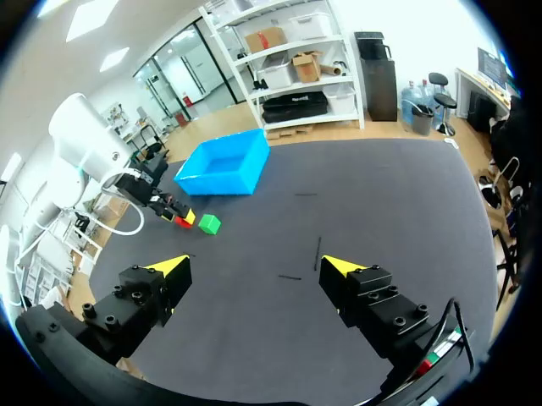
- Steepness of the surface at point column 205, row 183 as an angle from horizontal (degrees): 87
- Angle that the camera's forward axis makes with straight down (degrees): 43
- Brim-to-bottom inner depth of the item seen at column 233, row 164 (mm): 72
